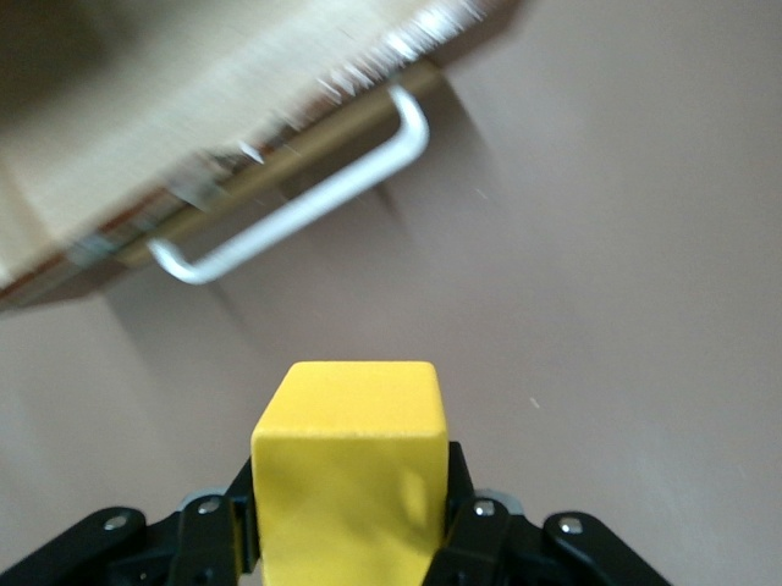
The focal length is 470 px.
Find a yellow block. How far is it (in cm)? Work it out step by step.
Position in the image: (351, 436)
Edges: (253, 474), (446, 474)
Size in the image = 446 - 253 = 193 px
Physical size: about 5.0 cm
Depth = focal length * physical size / size in the image = 470 * 5.0 / 193 = 12.2 cm
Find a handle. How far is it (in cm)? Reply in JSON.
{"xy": [370, 170], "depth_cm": 25.6}
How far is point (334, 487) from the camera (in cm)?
12.0
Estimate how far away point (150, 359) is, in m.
0.427
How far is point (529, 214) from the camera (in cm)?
40.3
